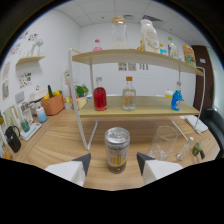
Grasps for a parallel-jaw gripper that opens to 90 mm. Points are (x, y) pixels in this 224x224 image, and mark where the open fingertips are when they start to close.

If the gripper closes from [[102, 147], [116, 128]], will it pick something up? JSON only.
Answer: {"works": false, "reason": "blocked"}

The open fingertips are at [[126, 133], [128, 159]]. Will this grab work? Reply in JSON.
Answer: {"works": true}

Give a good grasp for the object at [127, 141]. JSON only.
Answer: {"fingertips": [[101, 144], [133, 143]]}

